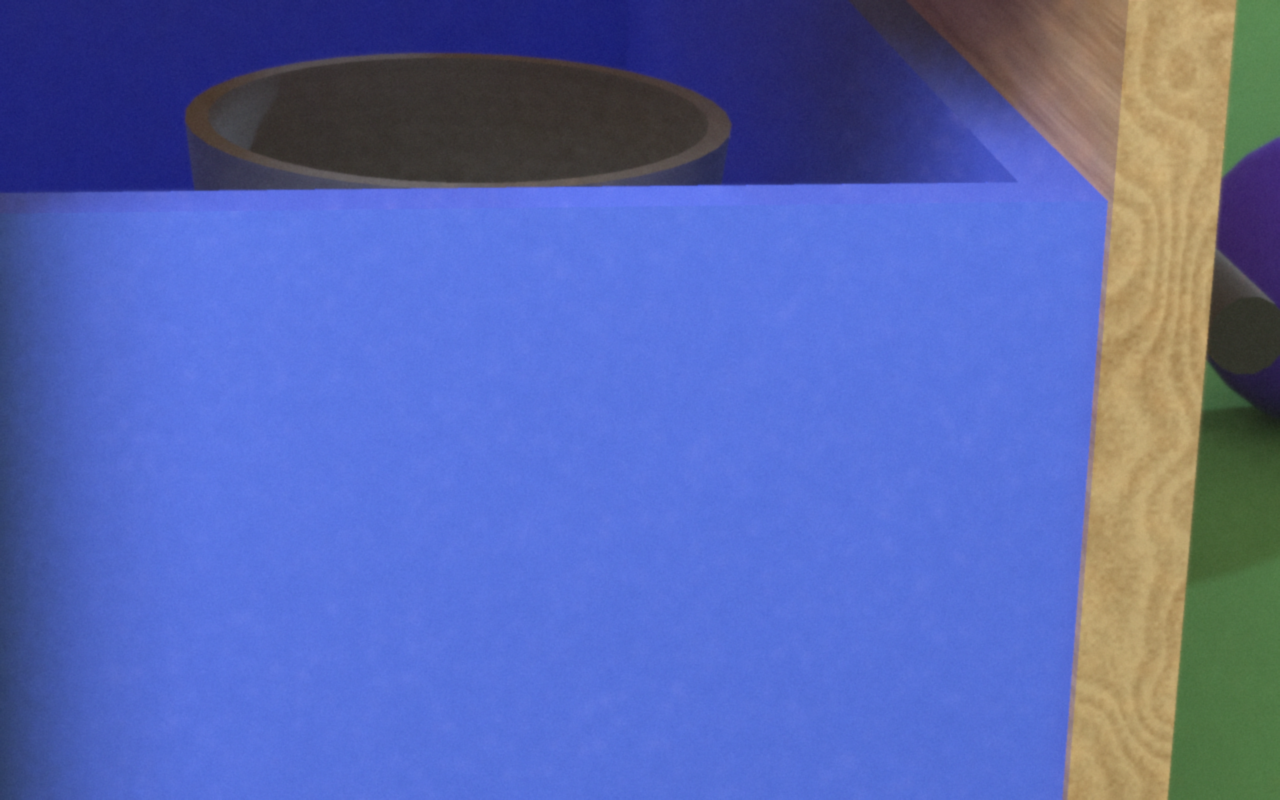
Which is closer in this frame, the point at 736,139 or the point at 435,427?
the point at 435,427

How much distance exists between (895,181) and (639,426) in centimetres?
8.0

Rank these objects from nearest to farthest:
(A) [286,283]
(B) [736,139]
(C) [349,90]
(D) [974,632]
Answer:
(A) [286,283], (D) [974,632], (C) [349,90], (B) [736,139]

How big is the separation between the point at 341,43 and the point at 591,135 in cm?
18.0

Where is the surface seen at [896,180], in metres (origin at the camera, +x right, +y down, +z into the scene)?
(0.033, -0.028, 0.464)

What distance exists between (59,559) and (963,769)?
106 millimetres

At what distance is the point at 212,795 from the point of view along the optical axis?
404 mm

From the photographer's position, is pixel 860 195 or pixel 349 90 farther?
pixel 349 90

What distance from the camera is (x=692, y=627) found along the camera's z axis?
407mm

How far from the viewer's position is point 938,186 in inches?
15.80

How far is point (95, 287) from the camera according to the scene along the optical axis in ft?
1.258

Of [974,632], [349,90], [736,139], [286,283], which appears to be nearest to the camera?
[286,283]

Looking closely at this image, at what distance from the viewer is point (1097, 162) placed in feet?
1.317

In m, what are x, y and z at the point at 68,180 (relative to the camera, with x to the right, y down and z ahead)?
(-0.106, -0.041, 0.675)

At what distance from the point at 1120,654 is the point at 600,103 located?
0.128 metres

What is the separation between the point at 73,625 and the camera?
1.297ft

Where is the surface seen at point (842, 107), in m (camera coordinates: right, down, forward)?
(0.028, -0.040, 0.495)

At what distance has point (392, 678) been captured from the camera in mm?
403

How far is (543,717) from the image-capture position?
40.8cm

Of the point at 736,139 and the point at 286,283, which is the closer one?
the point at 286,283

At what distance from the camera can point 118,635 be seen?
397 millimetres

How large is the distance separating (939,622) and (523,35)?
289 millimetres

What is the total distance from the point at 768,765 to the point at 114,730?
0.243 ft
